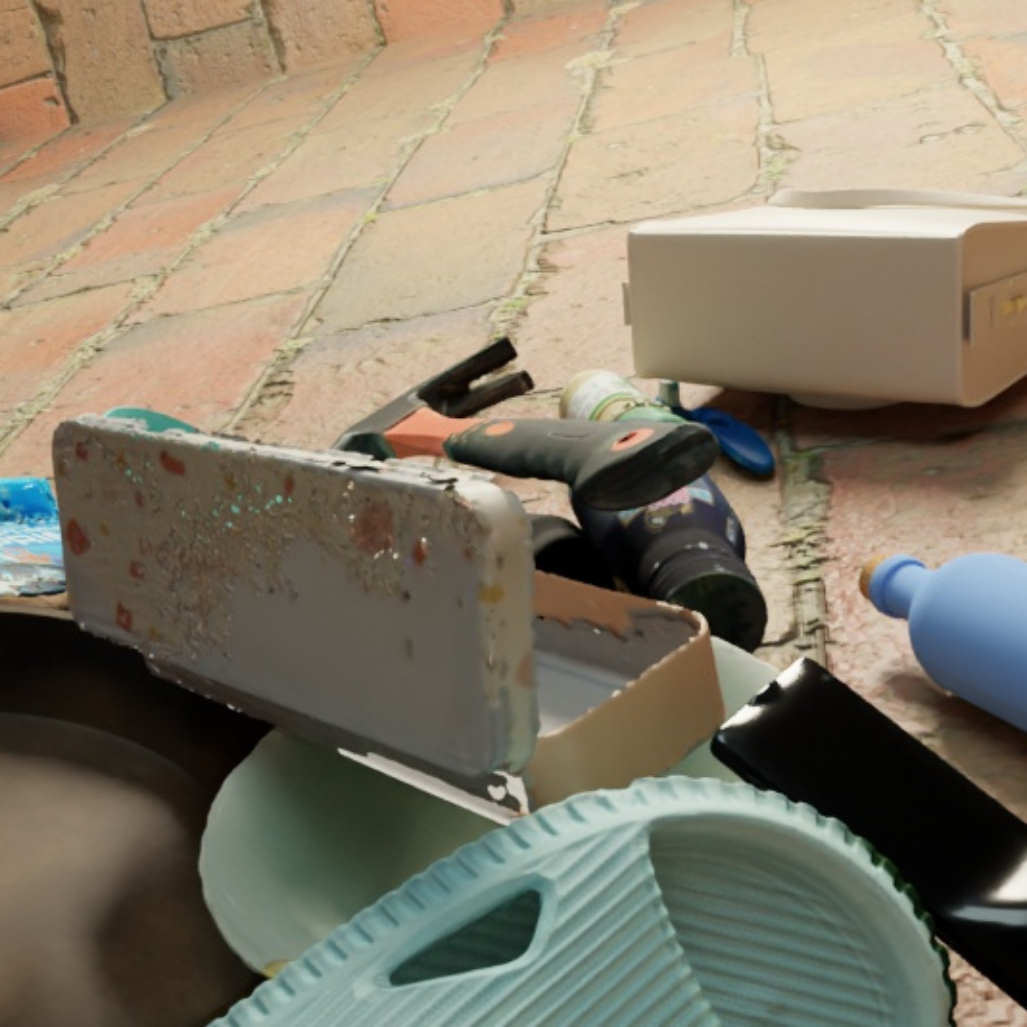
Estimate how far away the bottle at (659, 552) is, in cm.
68.4
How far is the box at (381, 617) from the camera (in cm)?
52.2
